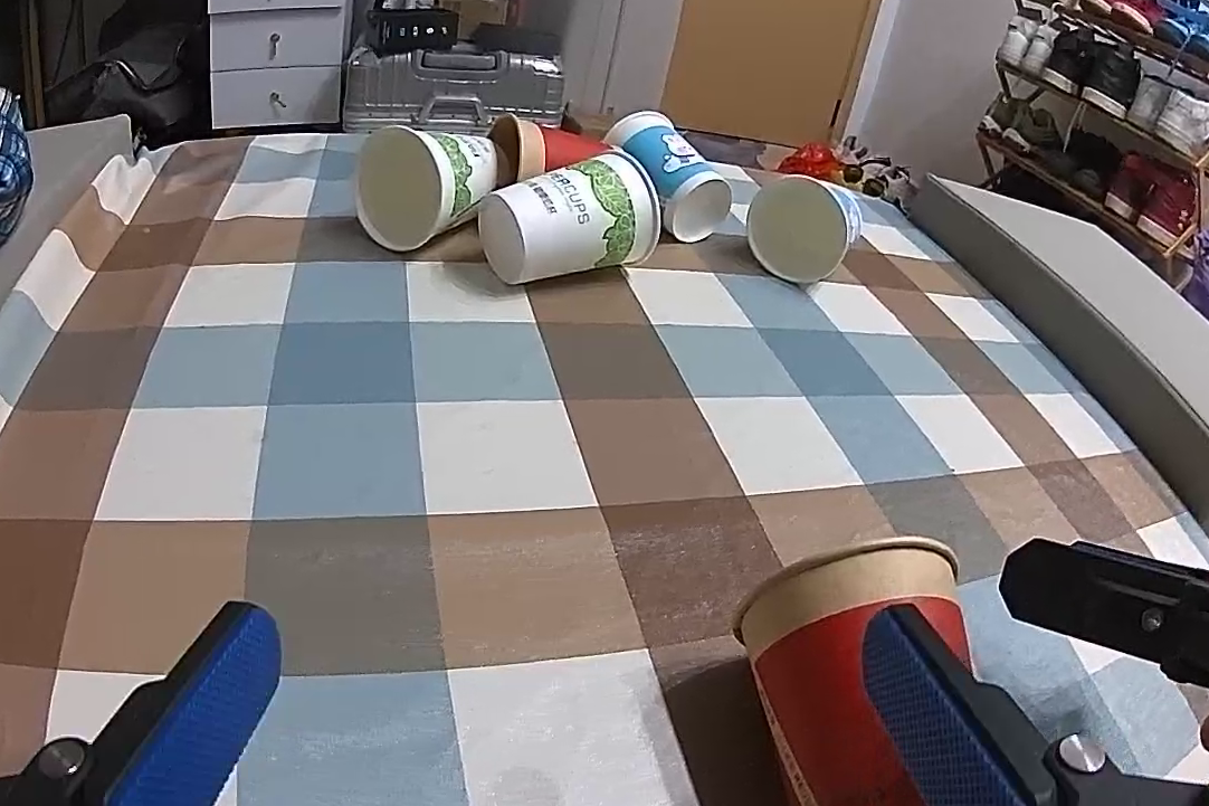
Could you tell me how far apart the grey padded bench at <1119, 335> and the green-printed cup at <565, 218> really are (inches)?
The distance is about 16.3 inches.
For a two-finger grasp, how wide is the green-printed cup at <565, 218> (inches)?
Roughly 2.2 inches.
real length of the green-printed cup at <565, 218> (inches)?
I'd guess 3.9 inches.
Need the closer of the green-printed cup at <565, 218> and the checked tablecloth at <504, 436> to the camera.
The checked tablecloth, by the look of it.
